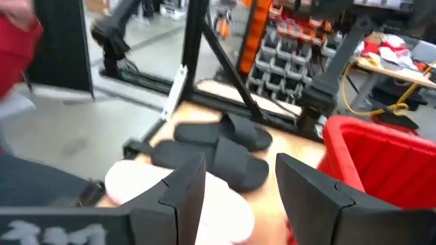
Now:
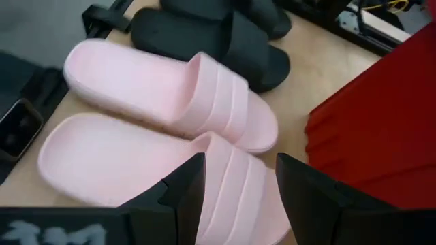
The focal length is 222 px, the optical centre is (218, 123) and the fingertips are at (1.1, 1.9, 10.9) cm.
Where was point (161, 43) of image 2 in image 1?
[170, 160]
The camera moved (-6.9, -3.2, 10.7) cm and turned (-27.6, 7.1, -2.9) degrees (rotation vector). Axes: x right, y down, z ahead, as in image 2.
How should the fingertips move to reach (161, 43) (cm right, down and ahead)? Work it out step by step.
Match in image 1: (170, 160)
Lens distortion: small
With the camera's turn undone = (170, 160) rotated by (27.6, -7.1, 2.9) degrees = (138, 46)
Shift in x = 138 − 161 = -23 px
Pixels from centre = 138 − 218 = -80 px
Depth = (focal length × move right − pixels from centre × move ahead) ÷ shift = (222 × (-6.9) − (-80) × 10.7) ÷ (-23) = (-1531.8 − (-856)) ÷ (-23) = -675.8 ÷ (-23) = 29.4 cm
Right of the camera ≈ -7.6 cm
Down from the camera ≈ -10.7 cm
Offset = (right, down, depth) − fingertips = (-7.6, -10.7, 29.4) − (1.1, 1.9, 10.9) = (-8.7, -12.6, 18.5) cm
Between the fingers? no
